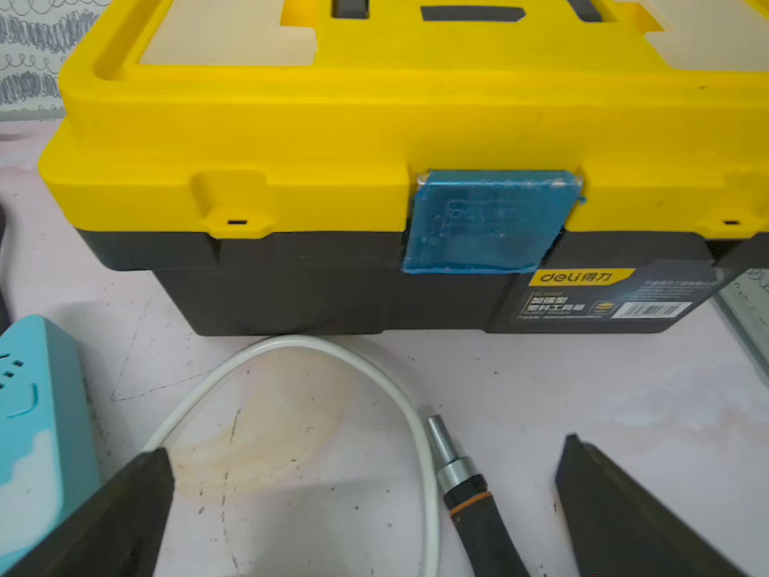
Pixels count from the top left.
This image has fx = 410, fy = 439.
To aim directly at the screwdriver, the end effector must shift, in its own camera frame, down.
To aim directly at the yellow toolbox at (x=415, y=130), the end effector must shift, in its own camera frame, up.
Along where the gripper points, the separation between its tips and the yellow toolbox is 0.090 m.
The camera is separated from the screwdriver by 0.214 m.
The screwdriver is positioned to the gripper's right.
In the photo, the yellow toolbox is found to the right of the gripper.
